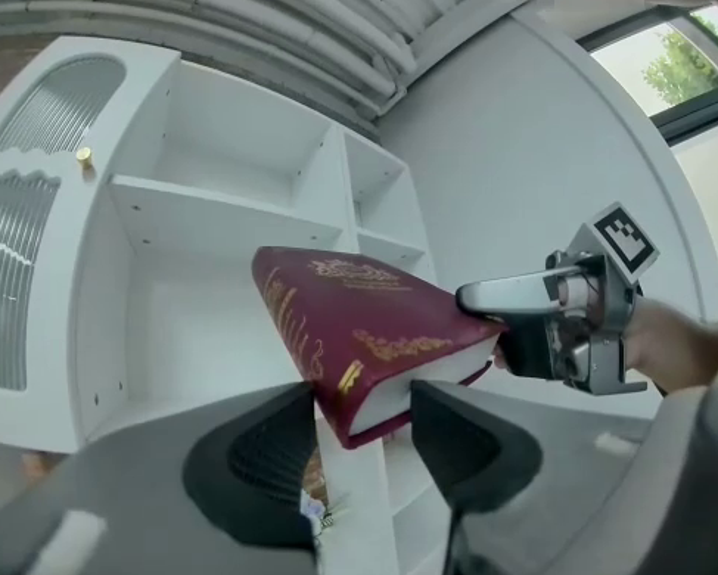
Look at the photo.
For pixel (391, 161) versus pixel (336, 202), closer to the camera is pixel (336, 202).
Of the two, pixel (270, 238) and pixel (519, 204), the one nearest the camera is pixel (270, 238).
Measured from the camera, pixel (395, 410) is 0.114 meters away.
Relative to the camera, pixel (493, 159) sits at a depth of 0.715 meters.
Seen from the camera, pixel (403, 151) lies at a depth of 1.048 meters.
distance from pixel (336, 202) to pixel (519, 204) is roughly 0.667 meters
